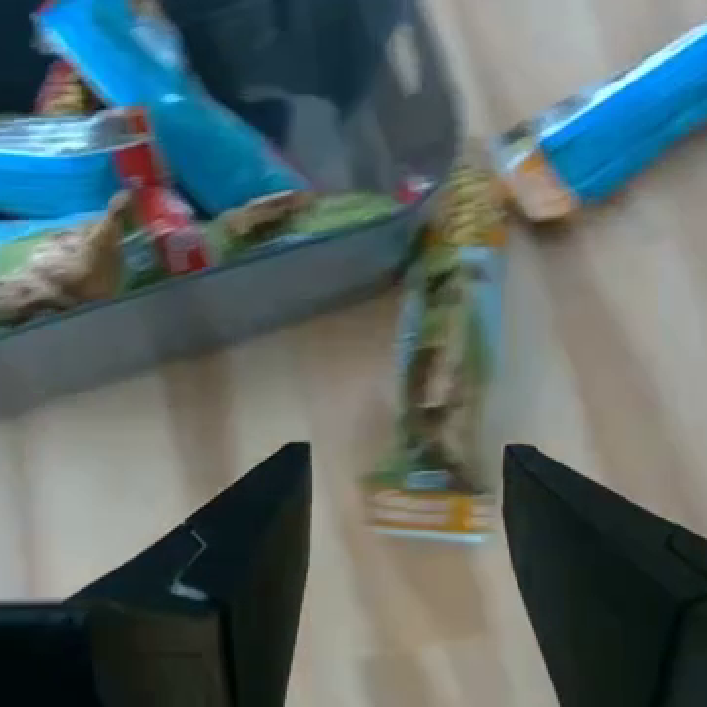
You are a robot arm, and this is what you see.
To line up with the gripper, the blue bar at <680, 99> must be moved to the left in this image.
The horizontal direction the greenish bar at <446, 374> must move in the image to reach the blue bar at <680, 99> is right.
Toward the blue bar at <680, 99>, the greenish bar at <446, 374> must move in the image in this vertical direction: up.
